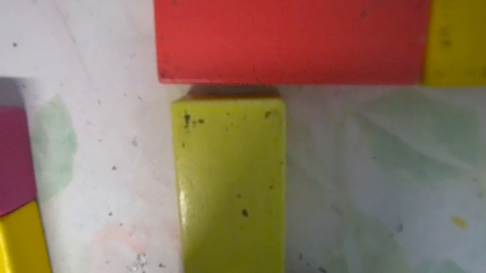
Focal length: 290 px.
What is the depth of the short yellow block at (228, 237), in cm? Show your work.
True span ≈ 2.7 cm
Edge pixels: (181, 237), (284, 237)
Span in pixels = 284 − 181 = 103 px
Depth = focal length × true span ÷ span in pixels = 290 × 2.7 ÷ 103 = 7.6 cm
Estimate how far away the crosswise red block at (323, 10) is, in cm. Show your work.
True span ≈ 6.0 cm
Edge pixels: (155, 15), (429, 7)
Span in pixels = √((429 − 155)² + (15 − 7)²) = 274 px
Depth = focal length × true span ÷ span in pixels = 290 × 6.0 ÷ 274 = 6.4 cm
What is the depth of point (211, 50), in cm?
6.9
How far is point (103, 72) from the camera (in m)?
0.087
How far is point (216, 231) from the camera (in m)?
0.075
